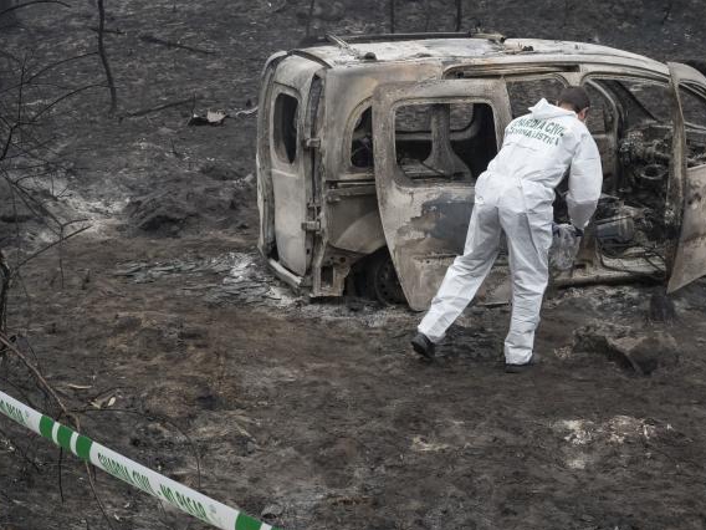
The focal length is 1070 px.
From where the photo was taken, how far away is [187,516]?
4620 millimetres

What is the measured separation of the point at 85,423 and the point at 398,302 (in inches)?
110

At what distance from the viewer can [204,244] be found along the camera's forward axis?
362 inches

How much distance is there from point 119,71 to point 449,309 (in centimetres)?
986

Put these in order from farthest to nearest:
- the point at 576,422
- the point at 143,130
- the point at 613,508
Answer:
the point at 143,130 > the point at 576,422 > the point at 613,508

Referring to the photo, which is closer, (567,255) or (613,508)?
(613,508)

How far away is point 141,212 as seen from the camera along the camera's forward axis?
10037 millimetres

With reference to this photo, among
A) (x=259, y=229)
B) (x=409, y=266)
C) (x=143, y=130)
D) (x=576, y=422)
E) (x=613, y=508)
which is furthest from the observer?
(x=143, y=130)

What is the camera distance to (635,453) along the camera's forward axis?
532 centimetres

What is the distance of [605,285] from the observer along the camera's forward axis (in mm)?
7641

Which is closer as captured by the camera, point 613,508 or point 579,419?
point 613,508

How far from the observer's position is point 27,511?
14.0 feet

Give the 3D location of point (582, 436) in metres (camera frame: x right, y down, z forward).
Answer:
(1.19, 0.89, 5.51)

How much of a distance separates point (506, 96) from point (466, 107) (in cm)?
187

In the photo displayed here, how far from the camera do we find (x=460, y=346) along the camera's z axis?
273 inches

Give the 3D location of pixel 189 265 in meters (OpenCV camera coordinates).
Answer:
(-1.30, 0.00, 8.61)

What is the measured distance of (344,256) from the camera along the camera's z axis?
23.9ft

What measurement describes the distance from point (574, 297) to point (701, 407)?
6.13 feet

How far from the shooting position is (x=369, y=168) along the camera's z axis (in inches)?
281

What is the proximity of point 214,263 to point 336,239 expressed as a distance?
1795 mm

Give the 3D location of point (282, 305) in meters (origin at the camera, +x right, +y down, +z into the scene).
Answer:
(-0.50, 0.29, 7.64)

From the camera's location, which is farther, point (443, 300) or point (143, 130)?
point (143, 130)

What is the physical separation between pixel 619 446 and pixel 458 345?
5.74ft
